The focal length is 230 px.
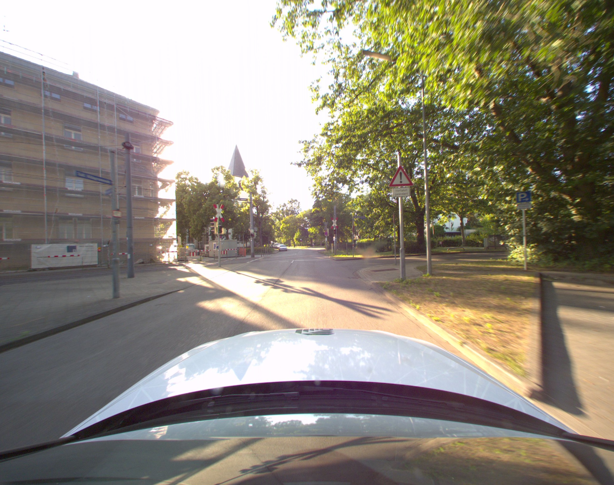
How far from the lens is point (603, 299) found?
502 centimetres

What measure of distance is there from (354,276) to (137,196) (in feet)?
72.3

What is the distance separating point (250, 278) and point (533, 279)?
413 inches

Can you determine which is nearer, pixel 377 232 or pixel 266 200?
pixel 377 232

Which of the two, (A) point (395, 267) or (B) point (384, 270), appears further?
(A) point (395, 267)

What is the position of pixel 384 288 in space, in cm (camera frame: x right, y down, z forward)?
(225, 144, 707)

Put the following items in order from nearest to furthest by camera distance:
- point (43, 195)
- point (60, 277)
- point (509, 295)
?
1. point (509, 295)
2. point (60, 277)
3. point (43, 195)

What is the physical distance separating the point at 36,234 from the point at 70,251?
318 cm

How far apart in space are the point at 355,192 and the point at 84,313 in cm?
1927

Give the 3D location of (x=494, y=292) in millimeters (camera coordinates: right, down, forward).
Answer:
(4554, 1268, 5717)

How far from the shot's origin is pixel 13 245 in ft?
56.4

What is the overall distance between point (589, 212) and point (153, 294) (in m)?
15.3

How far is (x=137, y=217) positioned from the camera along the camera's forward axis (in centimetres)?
2148

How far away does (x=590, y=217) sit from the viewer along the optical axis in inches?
319

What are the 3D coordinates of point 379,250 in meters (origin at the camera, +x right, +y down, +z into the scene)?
(7.96, 1.12, 26.66)

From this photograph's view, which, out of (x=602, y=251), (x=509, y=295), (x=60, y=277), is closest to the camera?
(x=509, y=295)

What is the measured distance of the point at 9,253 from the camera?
16912 mm

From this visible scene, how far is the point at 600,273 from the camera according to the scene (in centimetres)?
730

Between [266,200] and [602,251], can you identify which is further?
[266,200]

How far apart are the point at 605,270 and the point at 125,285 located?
17.6 m

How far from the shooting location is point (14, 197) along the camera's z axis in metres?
17.3

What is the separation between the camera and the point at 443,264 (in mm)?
11840

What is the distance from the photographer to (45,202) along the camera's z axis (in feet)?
57.0
